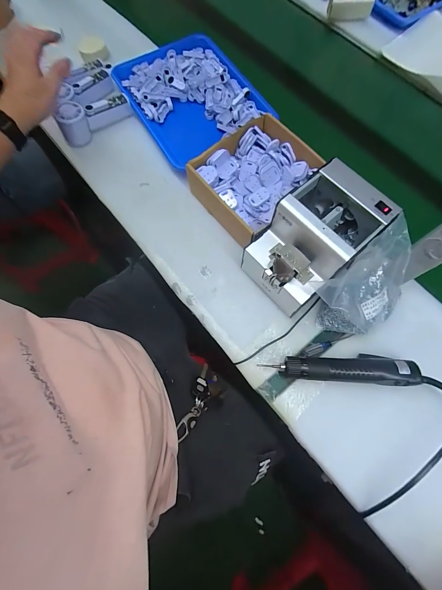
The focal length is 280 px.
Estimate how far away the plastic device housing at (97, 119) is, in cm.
57.0
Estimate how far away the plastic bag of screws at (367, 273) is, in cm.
40.8
